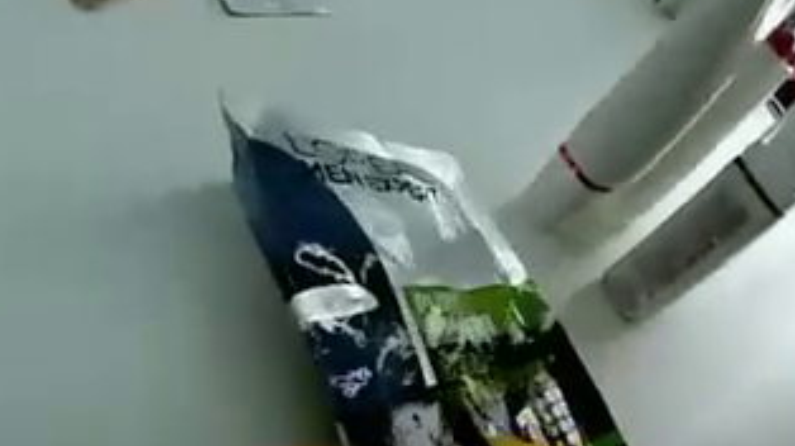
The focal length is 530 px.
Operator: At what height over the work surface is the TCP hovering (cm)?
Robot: ~1.6 cm
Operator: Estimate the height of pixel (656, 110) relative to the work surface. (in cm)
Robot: ~7.3 cm
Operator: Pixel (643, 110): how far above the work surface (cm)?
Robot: ~7.0 cm
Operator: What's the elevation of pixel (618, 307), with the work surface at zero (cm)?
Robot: ~0.0 cm
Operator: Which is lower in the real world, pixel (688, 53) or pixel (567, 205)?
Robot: Pixel (567, 205)
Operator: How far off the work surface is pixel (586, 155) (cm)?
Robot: ~4.1 cm
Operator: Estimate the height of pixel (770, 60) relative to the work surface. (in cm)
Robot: ~11.6 cm
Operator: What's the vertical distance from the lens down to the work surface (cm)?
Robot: ~12.6 cm
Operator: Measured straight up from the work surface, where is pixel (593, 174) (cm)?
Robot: ~3.7 cm
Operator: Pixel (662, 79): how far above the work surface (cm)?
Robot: ~8.4 cm
